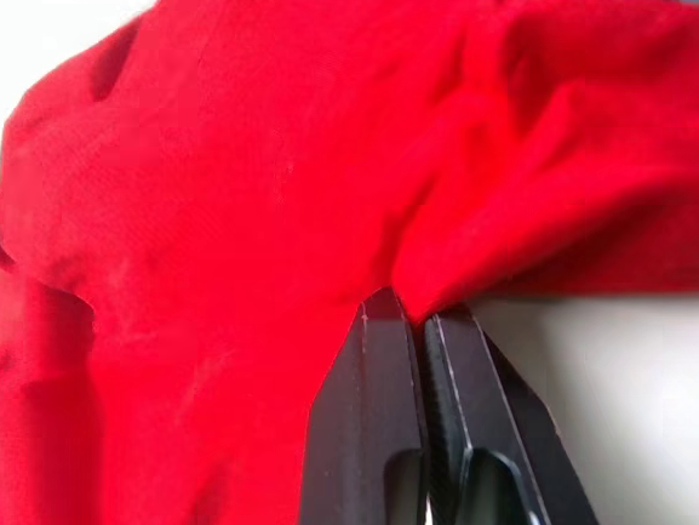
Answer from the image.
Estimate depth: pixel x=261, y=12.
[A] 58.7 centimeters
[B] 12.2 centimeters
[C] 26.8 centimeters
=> [B] 12.2 centimeters
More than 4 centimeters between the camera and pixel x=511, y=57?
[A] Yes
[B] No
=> [A] Yes
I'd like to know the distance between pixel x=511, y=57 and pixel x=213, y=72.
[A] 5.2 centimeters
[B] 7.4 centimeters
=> [B] 7.4 centimeters
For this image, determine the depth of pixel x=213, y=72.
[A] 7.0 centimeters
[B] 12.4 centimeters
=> [B] 12.4 centimeters
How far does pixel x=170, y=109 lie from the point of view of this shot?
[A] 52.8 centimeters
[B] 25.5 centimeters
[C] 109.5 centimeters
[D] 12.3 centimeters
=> [D] 12.3 centimeters
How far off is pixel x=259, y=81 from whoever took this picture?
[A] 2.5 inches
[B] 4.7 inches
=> [B] 4.7 inches
